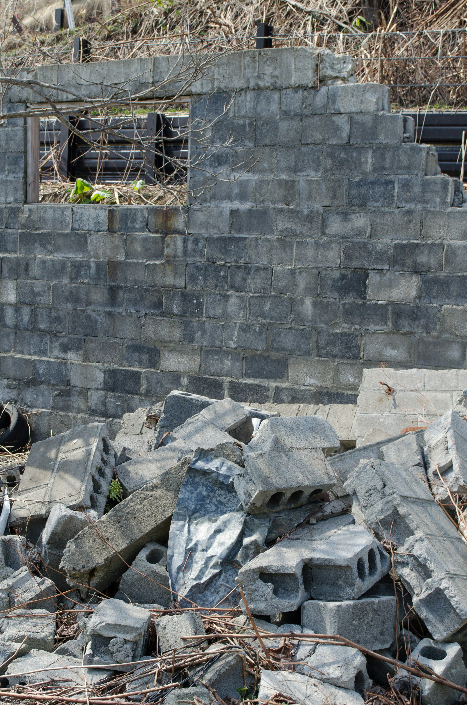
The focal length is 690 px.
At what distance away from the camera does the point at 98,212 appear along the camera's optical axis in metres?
6.91

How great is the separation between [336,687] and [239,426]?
2.19 meters

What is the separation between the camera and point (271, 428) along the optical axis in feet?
13.6

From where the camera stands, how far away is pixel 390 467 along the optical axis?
3.77 metres

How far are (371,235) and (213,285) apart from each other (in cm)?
153

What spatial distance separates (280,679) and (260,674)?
0.11 metres

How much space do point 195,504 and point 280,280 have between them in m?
2.63

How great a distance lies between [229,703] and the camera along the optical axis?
312 cm

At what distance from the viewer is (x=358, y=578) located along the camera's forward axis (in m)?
3.43

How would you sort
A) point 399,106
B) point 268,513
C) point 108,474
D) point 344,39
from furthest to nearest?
point 344,39
point 399,106
point 108,474
point 268,513

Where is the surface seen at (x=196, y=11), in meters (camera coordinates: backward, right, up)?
(-14.26, -0.75, 6.90)

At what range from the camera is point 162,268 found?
666 cm

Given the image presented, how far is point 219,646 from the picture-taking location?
3309 mm

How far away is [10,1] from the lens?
15.5 metres

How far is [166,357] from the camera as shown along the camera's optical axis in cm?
672

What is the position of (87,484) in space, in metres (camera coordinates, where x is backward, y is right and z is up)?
(-4.61, -0.97, -0.89)

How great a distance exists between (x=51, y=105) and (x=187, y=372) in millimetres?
2589

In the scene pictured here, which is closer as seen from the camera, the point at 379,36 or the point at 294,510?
the point at 294,510

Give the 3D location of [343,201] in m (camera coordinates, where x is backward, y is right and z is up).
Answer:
(-5.85, 0.93, 1.27)

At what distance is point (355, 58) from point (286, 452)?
618cm

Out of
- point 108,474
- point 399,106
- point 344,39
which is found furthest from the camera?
point 344,39

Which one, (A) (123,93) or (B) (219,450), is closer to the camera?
(B) (219,450)
